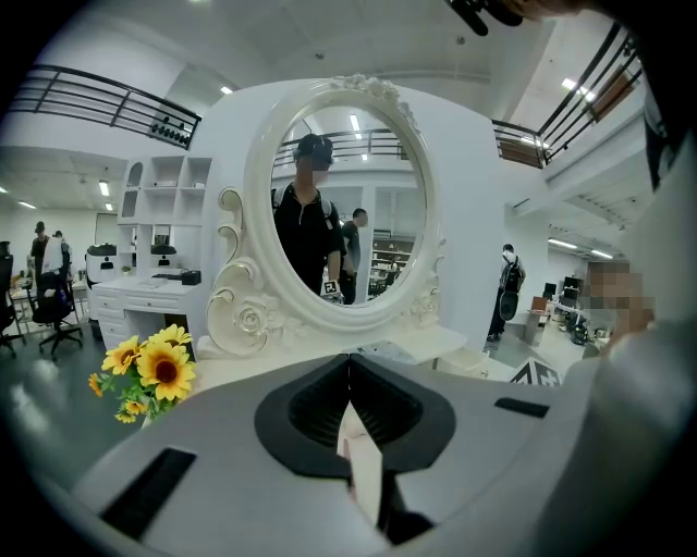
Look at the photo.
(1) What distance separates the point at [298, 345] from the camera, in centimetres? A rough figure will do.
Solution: Depth: 34 centimetres.
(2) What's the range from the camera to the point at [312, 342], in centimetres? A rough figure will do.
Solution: 35 centimetres.
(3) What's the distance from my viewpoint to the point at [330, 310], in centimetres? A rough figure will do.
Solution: The camera is 35 centimetres from the point at [330, 310].
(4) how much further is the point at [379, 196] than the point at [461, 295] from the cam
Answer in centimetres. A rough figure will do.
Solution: Roughly 215 centimetres.
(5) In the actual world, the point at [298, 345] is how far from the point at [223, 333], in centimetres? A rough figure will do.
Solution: Roughly 16 centimetres.
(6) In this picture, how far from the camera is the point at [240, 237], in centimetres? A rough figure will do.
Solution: Estimated at 25 centimetres.
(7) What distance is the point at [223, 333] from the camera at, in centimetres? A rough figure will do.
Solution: It's roughly 26 centimetres from the lens.
